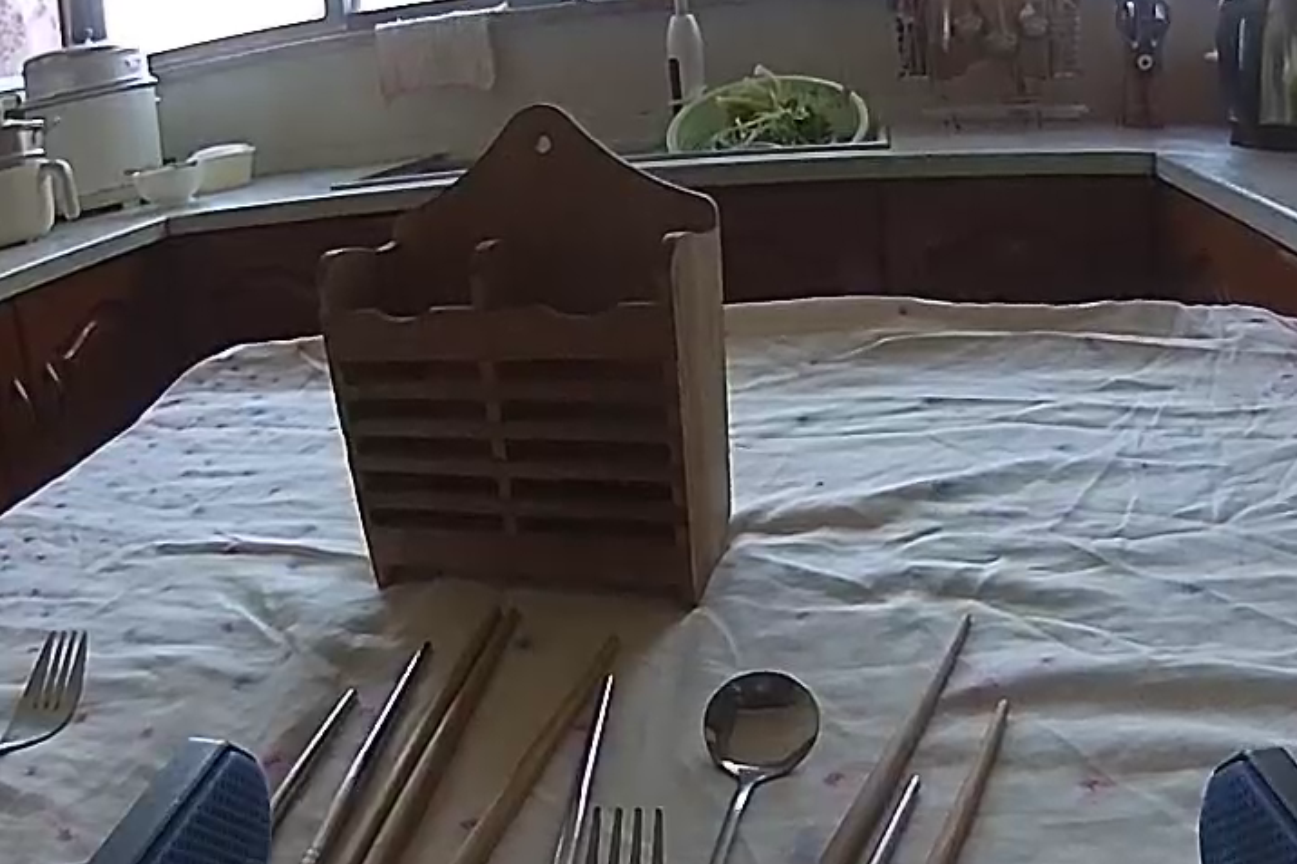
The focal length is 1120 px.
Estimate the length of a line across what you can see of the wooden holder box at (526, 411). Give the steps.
Actual span ≈ 18.9 cm
Edge pixels: (514, 117), (533, 582)
Apparent span = √((533 - 514)² + (582 - 117)²) = 465 px
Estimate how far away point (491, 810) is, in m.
0.300
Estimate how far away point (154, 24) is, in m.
2.172
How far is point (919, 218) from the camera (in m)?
1.396
